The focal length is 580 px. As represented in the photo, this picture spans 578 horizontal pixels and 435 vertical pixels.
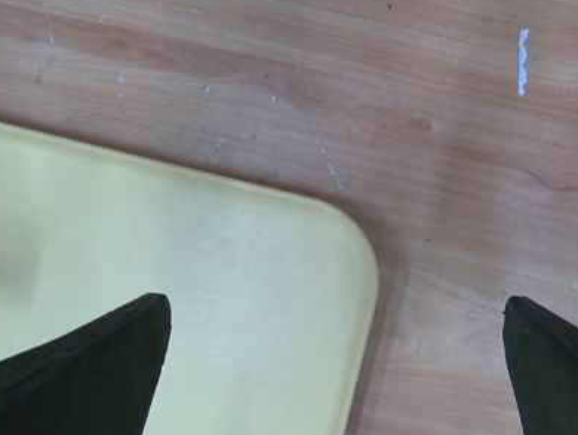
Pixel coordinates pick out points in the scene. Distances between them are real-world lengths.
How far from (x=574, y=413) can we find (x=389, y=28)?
0.180 meters

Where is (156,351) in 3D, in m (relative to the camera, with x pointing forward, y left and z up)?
(0.146, 0.032, -0.033)

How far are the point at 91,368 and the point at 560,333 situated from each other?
3.58 inches

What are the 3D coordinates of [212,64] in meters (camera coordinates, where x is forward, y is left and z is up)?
(0.255, 0.032, 0.065)

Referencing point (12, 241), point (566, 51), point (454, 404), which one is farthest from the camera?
point (12, 241)

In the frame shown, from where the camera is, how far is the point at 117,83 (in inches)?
10.44

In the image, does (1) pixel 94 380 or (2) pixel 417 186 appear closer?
(1) pixel 94 380

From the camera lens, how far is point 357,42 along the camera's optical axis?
9.44 inches

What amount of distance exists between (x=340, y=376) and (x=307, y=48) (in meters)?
0.142

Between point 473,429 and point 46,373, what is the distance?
8.00 inches

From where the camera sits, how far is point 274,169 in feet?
0.832

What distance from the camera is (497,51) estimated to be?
0.227 metres

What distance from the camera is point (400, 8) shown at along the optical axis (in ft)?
0.769

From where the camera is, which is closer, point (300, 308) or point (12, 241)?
point (300, 308)

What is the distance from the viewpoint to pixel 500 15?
22.6 cm

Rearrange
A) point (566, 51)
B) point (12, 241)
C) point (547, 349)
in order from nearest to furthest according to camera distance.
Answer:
point (547, 349) < point (566, 51) < point (12, 241)

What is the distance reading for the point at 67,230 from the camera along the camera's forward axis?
10.87 inches

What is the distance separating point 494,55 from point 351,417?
168 mm

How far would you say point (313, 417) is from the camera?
0.258 metres

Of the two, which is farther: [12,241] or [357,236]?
[12,241]

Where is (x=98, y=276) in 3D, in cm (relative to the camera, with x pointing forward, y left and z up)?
(27.5, 8.6, -2.7)

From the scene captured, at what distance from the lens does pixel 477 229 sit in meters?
0.236

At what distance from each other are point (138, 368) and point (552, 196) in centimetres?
17.6
